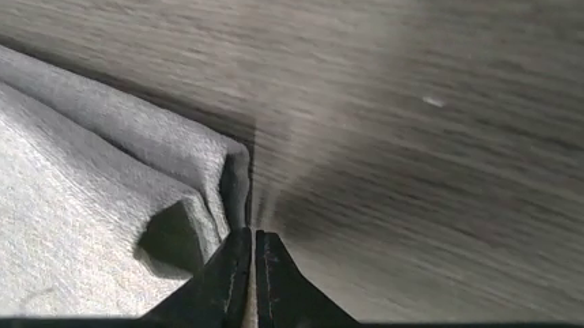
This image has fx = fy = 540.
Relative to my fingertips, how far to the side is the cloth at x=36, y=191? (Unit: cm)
Should be 8.6 centimetres left.
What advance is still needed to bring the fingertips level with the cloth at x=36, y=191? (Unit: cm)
4.7 centimetres more.
